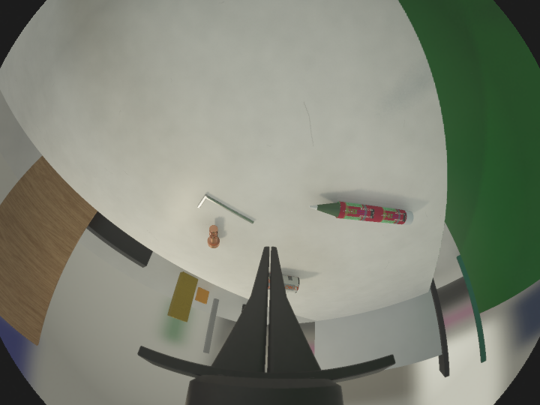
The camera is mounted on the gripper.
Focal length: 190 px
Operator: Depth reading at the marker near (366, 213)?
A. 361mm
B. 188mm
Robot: B
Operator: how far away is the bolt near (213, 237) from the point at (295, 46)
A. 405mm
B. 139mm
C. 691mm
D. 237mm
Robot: D
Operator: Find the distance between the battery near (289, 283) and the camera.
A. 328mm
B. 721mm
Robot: A
